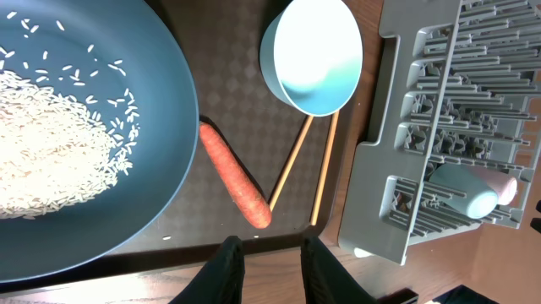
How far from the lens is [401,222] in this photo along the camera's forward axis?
350mm

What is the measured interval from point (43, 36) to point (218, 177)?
17.6 centimetres

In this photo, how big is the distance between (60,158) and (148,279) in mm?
142

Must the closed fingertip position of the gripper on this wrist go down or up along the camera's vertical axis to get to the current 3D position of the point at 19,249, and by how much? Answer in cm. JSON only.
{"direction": "down", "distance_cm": 3.1}

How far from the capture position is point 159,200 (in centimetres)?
21.3

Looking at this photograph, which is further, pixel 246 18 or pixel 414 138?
pixel 414 138

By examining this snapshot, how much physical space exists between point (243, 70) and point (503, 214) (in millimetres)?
670

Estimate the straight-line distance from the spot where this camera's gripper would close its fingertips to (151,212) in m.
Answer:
0.146

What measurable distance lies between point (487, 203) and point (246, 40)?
45.4 centimetres

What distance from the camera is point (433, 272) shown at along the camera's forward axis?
64.7 cm

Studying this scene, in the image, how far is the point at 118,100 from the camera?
0.219 meters

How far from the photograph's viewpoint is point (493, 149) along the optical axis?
0.673 metres

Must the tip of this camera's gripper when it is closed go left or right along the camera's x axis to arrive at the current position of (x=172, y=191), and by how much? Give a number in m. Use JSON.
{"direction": "left", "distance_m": 0.076}

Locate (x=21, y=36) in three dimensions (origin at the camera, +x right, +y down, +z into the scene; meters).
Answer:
(-0.167, -0.077, 0.181)

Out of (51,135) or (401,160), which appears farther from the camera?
(401,160)

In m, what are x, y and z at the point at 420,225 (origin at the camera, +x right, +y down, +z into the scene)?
(0.232, 0.114, 0.427)

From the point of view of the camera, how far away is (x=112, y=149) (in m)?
0.222

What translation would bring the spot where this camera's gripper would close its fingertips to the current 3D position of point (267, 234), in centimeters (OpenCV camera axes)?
(-0.5, 6.7, 24.2)

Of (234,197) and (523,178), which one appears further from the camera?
(523,178)

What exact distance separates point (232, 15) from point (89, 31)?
12.2 cm

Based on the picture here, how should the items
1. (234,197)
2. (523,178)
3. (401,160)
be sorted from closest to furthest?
1. (234,197)
2. (401,160)
3. (523,178)

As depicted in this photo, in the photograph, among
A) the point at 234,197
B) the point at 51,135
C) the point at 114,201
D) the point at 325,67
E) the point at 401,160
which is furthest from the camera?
the point at 401,160

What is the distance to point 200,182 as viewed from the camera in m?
0.274

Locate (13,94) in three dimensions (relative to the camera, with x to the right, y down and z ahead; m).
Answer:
(-0.173, -0.039, 0.182)

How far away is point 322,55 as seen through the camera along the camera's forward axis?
1.040 feet

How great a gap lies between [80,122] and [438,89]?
1.186ft

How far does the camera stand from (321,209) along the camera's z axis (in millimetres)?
372
